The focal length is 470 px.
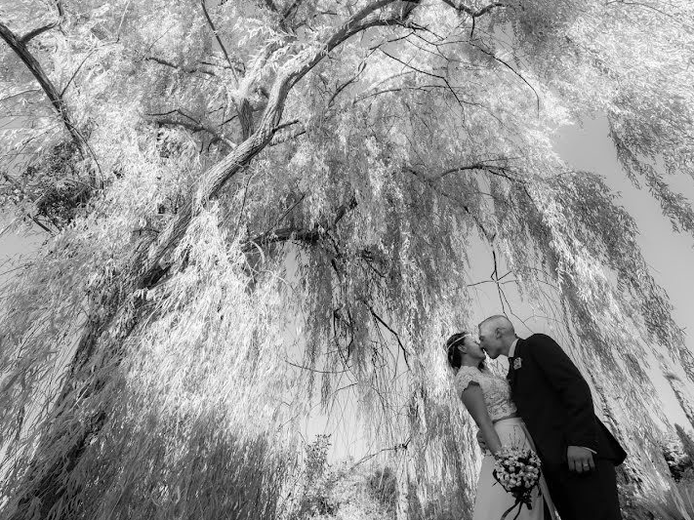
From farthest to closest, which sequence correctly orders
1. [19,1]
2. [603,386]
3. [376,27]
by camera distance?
[376,27]
[19,1]
[603,386]

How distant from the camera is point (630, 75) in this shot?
9.11ft

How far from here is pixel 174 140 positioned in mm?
3073

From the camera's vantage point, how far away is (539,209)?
3.01m

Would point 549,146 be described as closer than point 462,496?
No

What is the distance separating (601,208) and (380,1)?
2.01 m

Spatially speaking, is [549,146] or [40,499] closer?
[40,499]

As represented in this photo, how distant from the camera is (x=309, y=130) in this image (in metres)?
3.17

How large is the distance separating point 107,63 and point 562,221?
3107 mm

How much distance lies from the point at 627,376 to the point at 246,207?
2431mm

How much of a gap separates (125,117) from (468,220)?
2332 millimetres

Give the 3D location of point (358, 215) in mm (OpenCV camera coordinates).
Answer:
(88, -318, 3329)

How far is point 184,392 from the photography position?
188 centimetres

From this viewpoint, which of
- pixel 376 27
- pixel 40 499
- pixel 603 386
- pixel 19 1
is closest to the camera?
pixel 40 499

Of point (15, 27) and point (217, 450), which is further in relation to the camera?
point (15, 27)

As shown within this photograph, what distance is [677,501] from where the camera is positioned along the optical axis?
2708 millimetres

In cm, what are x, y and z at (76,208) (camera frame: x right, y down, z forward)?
(-152, -29, 271)

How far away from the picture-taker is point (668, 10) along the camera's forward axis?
2.56 metres

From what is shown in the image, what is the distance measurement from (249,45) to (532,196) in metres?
2.72

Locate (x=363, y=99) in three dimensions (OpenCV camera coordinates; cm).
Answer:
(14, -127, 373)

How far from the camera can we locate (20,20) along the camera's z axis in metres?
2.84

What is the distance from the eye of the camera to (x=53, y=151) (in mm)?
2667

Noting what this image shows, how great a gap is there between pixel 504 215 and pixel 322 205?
50.2 inches
